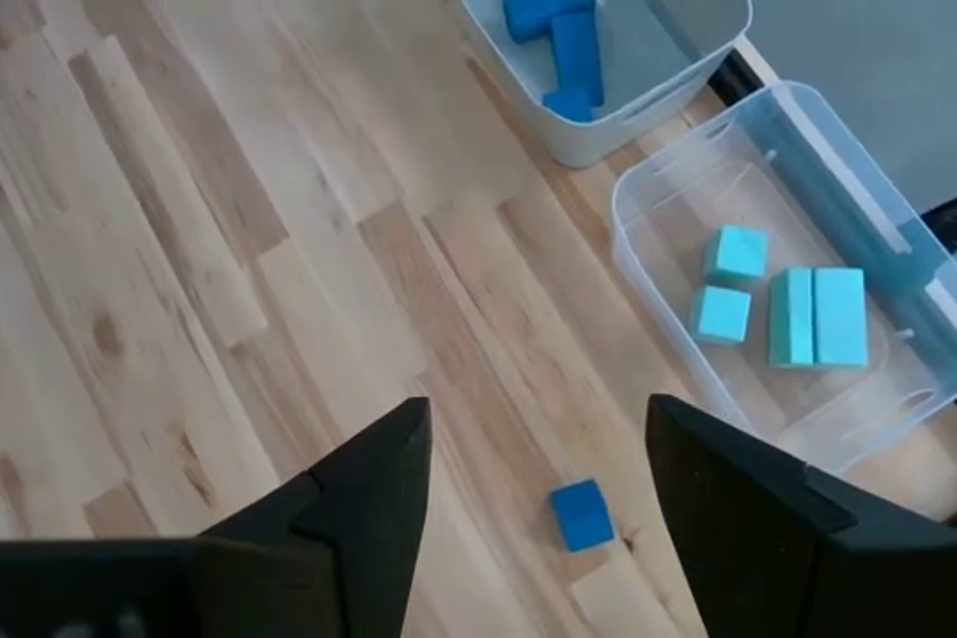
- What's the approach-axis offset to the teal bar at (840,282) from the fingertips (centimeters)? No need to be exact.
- roughly 25 cm
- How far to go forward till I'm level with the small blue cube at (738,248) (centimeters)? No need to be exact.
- roughly 26 cm
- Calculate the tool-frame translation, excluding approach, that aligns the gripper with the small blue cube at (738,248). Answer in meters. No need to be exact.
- right 0.15 m and down 0.03 m
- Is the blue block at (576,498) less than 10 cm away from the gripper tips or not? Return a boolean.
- false
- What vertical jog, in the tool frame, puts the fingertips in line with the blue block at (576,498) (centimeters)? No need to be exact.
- down 18 cm
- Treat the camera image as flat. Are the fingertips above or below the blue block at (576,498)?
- above
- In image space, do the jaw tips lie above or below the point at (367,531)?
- above
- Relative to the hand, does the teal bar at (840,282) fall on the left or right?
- right
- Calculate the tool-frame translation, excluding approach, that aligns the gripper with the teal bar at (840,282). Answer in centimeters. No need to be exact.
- right 21 cm and down 5 cm
